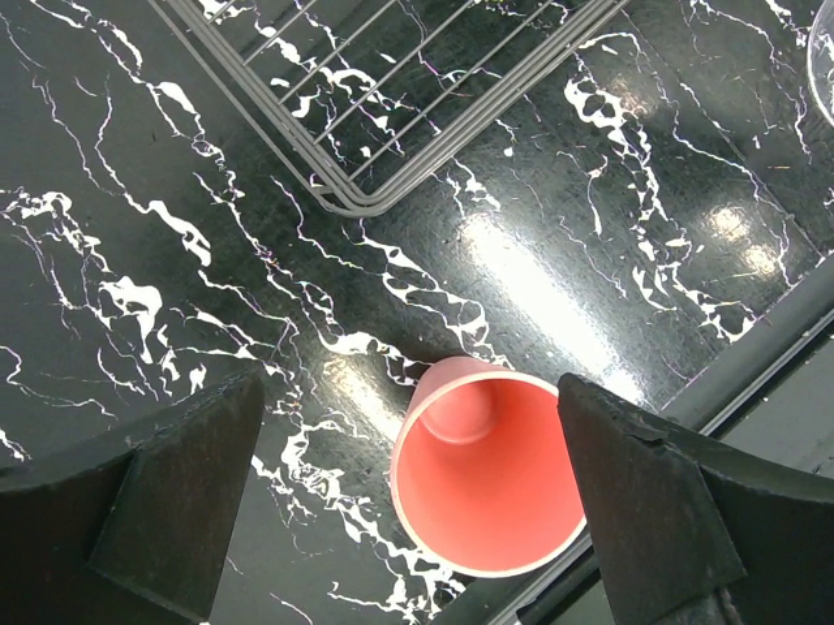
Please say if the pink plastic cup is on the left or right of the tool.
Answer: right
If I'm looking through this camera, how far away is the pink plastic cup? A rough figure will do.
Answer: about 27 cm
